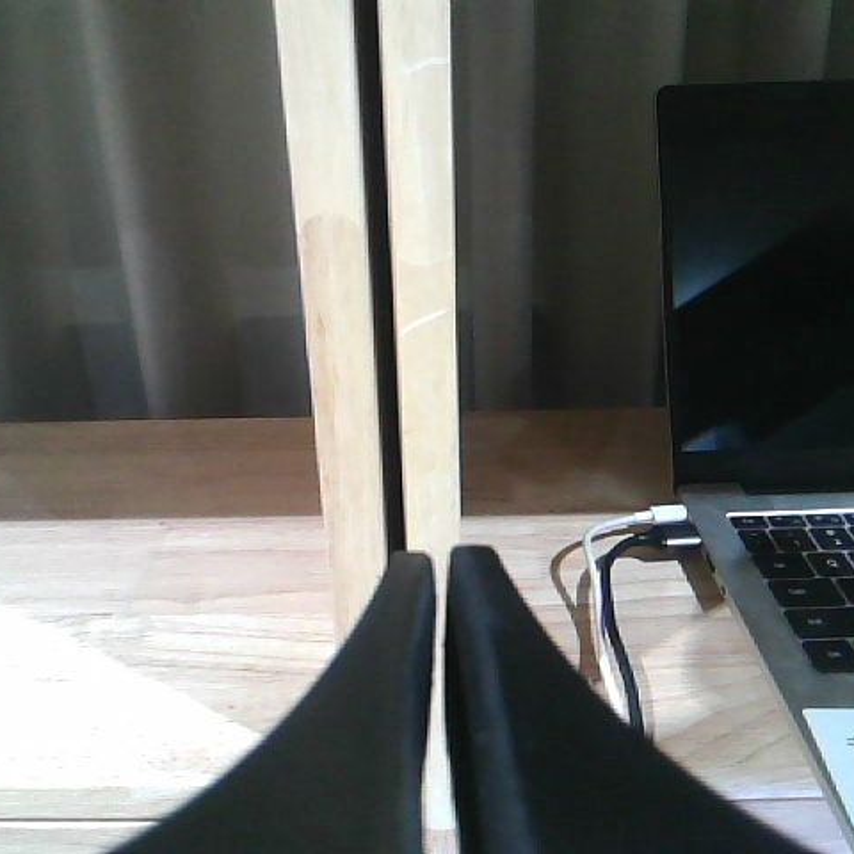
Q: What's the approach-axis offset to the laptop from the fingertips?
A: ~36.5 centimeters
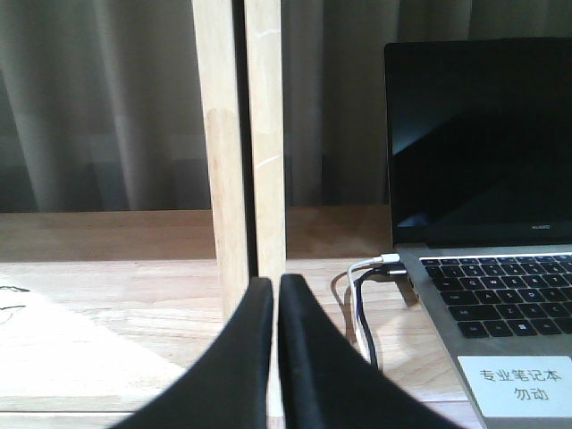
Q: What's the approach-axis offset to the laptop from the fingertips?
A: ~36.4 centimeters
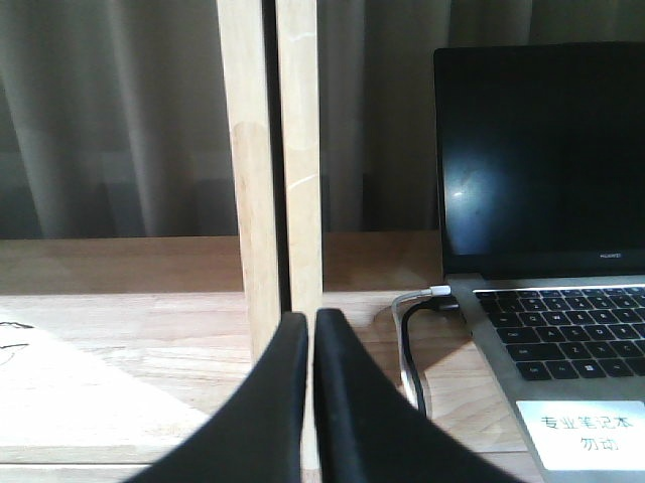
Q: What's the approach-axis offset to the laptop from the fingertips?
A: ~36.4 centimeters
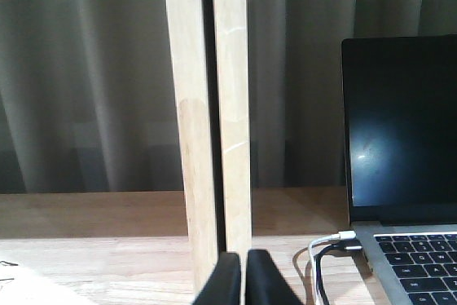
Q: What's the approach-axis offset to the laptop from the fingertips?
A: ~36.6 centimeters
